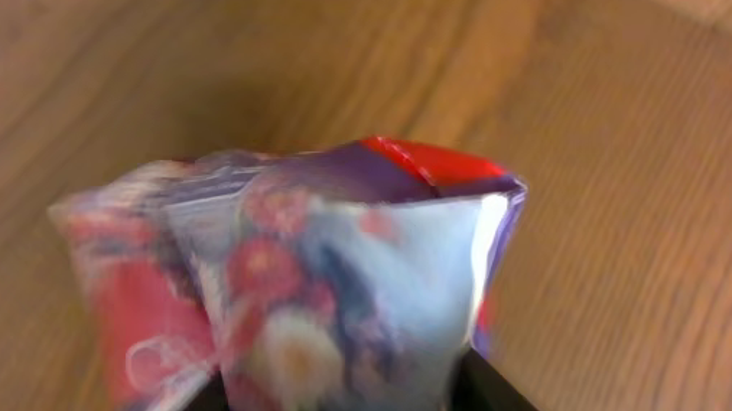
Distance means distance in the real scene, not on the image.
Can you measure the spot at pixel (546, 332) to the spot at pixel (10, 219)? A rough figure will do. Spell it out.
thirty centimetres
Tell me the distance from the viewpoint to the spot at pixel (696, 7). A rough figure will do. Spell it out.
twenty-eight centimetres
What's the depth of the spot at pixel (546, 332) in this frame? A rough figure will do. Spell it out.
twenty-three centimetres
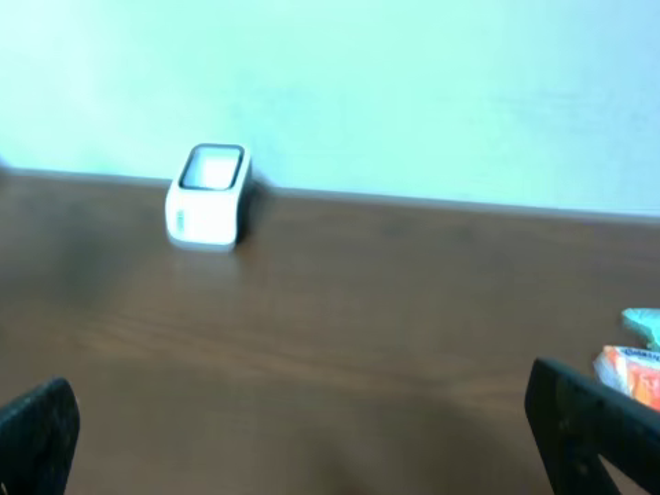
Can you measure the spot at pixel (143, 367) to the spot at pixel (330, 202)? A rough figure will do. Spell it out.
thirty-five centimetres
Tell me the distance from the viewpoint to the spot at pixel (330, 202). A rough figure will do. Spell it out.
sixty-four centimetres
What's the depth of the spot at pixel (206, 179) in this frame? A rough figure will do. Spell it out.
fifty-three centimetres
